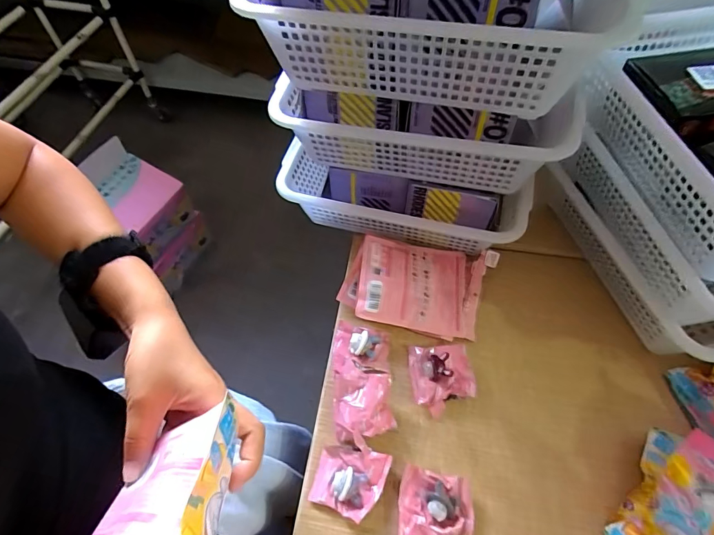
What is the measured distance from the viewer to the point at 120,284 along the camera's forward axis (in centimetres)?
30.1

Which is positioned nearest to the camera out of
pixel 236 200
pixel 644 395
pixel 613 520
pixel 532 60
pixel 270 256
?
pixel 532 60

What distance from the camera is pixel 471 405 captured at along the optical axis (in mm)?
523

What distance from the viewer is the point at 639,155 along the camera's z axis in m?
0.475

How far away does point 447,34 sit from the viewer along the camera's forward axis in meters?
0.338

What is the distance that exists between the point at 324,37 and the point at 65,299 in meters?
0.329

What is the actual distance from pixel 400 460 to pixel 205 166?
5.300ft

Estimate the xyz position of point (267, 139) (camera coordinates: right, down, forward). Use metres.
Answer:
(-0.387, -0.554, 1.750)

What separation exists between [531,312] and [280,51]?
18.19 inches

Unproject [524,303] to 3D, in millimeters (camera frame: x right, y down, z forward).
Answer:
(235, 50, 593)

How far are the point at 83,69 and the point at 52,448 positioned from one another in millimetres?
2203

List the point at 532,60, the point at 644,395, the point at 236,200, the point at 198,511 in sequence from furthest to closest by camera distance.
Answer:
1. the point at 236,200
2. the point at 644,395
3. the point at 532,60
4. the point at 198,511

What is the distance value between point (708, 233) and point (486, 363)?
0.885ft

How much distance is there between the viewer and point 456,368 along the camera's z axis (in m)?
0.532

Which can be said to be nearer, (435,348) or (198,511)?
(198,511)

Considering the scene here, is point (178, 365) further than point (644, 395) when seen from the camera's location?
No

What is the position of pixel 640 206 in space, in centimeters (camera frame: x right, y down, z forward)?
(32.3, -7.0, 48.4)

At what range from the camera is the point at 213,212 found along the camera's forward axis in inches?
65.22

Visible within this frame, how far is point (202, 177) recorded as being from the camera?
5.750 ft

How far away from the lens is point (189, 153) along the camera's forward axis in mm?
1789

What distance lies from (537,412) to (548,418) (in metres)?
0.013

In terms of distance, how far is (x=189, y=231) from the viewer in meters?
1.413

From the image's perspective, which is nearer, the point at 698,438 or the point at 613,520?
the point at 698,438
